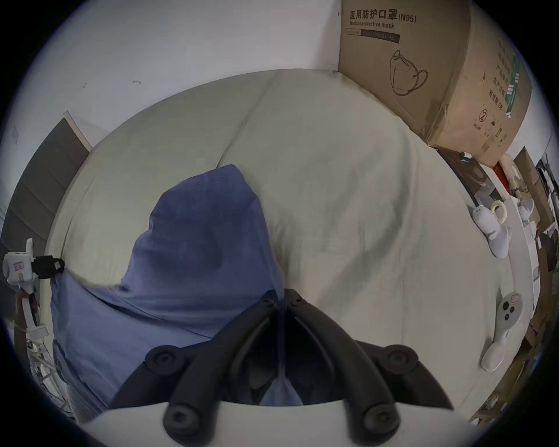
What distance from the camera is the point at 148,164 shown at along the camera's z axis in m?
0.227

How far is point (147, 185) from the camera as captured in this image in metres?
0.200

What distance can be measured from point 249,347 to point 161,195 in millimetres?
200

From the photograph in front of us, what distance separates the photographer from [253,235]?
0.500ft

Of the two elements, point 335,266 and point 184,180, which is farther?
point 184,180

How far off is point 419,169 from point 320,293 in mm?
238

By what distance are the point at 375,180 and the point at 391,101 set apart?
1.129ft

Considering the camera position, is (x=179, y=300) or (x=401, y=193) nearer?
(x=179, y=300)

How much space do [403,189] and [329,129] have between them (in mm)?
144

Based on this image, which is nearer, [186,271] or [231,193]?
[186,271]

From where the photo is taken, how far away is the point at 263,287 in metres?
0.127

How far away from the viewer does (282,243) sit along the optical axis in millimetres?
146

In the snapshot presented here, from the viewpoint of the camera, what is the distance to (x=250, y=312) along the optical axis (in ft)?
0.259

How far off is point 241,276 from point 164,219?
11.0cm

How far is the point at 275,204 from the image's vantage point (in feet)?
0.546

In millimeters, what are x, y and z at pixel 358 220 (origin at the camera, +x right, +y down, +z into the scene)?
(78, -3, 153)

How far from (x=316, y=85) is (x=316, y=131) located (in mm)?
274

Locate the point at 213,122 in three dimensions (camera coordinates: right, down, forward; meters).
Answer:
(-0.127, -0.193, 0.263)

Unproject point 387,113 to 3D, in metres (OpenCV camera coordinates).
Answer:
(0.250, -0.254, 0.273)

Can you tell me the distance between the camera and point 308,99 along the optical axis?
291 millimetres

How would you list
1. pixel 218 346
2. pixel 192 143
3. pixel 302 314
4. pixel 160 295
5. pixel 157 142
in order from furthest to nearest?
pixel 157 142 > pixel 192 143 > pixel 160 295 > pixel 302 314 > pixel 218 346

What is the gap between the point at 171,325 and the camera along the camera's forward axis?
0.117 meters

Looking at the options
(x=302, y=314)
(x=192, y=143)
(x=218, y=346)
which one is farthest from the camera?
(x=192, y=143)
